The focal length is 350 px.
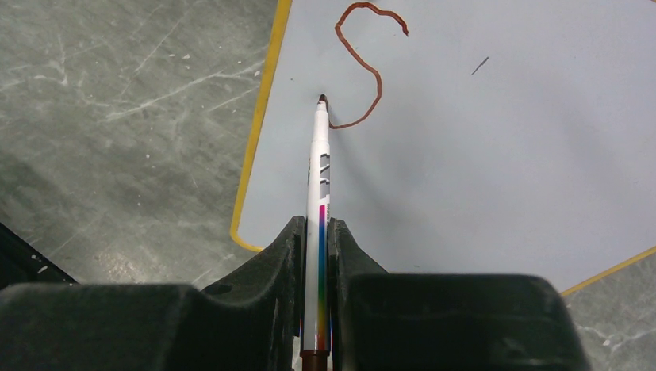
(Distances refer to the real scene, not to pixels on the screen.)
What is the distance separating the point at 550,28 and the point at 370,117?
100 millimetres

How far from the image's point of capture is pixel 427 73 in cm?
18.4

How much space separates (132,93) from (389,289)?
354 mm

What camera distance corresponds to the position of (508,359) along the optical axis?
0.029 metres

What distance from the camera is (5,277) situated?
278 mm

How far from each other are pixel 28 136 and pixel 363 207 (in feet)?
0.964

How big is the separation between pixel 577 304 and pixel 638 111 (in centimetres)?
33.7

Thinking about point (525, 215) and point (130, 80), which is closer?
point (525, 215)

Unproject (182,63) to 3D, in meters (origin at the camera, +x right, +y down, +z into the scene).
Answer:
(-0.140, -0.118, 0.330)

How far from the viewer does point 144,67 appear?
12.67 inches

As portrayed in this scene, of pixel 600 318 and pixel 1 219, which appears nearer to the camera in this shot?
pixel 1 219

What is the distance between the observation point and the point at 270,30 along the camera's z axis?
0.353m

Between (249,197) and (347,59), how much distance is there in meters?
0.134

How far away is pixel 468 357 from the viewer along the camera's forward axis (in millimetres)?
29

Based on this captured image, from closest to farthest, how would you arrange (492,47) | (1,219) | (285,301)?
(285,301) → (492,47) → (1,219)

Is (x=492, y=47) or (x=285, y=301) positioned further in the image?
(x=492, y=47)

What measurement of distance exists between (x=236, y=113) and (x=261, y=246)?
0.433ft

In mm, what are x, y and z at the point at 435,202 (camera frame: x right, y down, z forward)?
(81, 13, 259)

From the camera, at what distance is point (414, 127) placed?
0.690ft

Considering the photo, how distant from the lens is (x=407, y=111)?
203 millimetres

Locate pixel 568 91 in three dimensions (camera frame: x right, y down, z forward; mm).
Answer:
(132, -52, 185)

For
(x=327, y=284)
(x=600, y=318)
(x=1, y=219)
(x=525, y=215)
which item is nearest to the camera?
(x=327, y=284)

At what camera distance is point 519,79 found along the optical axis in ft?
0.598
